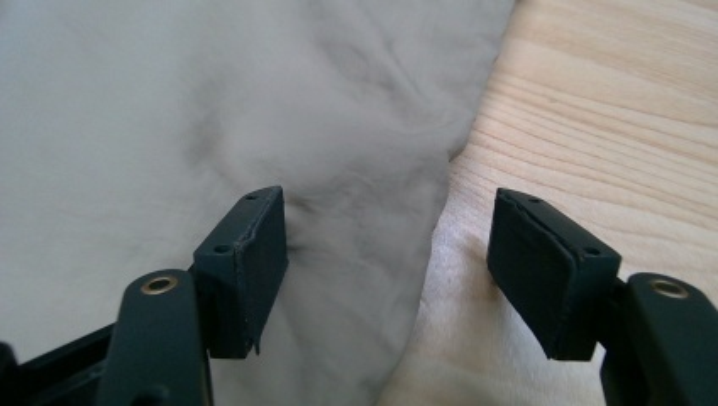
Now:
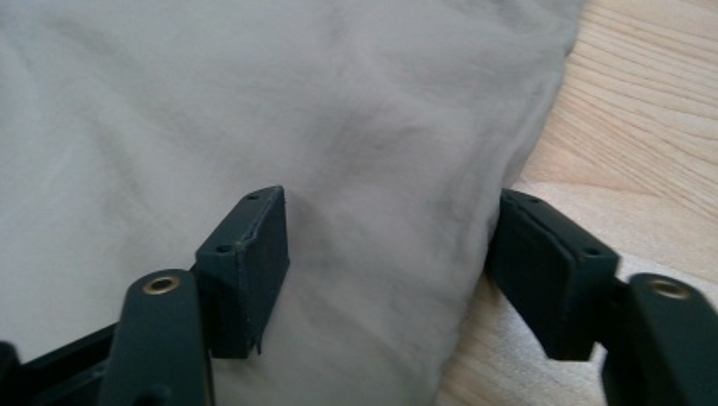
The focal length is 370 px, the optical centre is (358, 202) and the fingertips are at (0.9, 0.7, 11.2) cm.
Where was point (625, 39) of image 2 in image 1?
[539, 114]
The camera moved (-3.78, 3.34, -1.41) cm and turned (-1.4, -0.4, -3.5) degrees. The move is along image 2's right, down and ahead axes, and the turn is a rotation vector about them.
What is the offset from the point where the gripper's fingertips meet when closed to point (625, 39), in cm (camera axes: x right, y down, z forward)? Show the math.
Match in image 1: (539, 114)
Lens distortion: small
With the camera's turn undone = (539, 114) rotated by (1.4, 0.4, 3.5) degrees = (549, 116)
Shift in y = 116 - 39 = 77 px
Pixels from centre = 116 - 202 = -86 px
Depth = (focal length * move down - pixels from centre * move ahead) / shift = (370 * 3.34 - (-86) * (-1.41)) / 77 = (1235.8 - 121.26) / 77 = 1114.54 / 77 = 14.5 cm
Right of the camera ≈ 10.6 cm
Down from the camera ≈ -6.5 cm
Offset = (right, down, depth) - fingertips = (10.6, -6.5, 14.5) - (0.9, 0.7, 11.2) = (9.7, -7.2, 3.3) cm
Between the fingers? no
